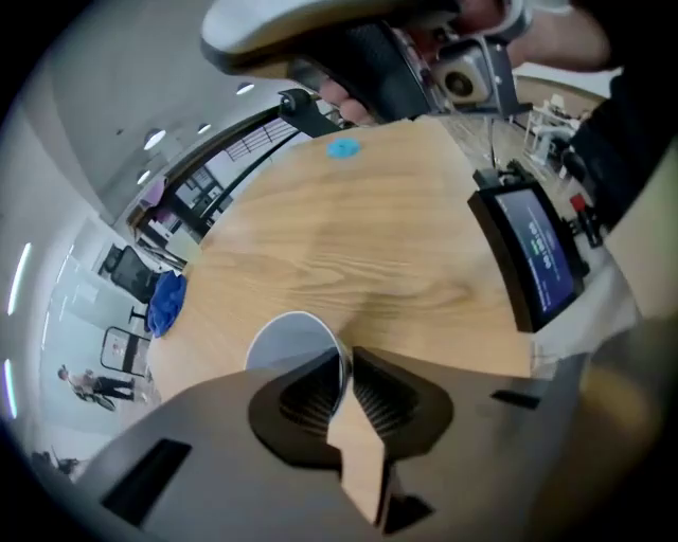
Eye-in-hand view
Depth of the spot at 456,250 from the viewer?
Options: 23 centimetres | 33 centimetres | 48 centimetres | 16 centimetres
23 centimetres

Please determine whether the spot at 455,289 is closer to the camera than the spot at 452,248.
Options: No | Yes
Yes

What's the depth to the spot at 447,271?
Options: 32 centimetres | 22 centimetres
22 centimetres

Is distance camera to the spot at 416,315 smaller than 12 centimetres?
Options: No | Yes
No

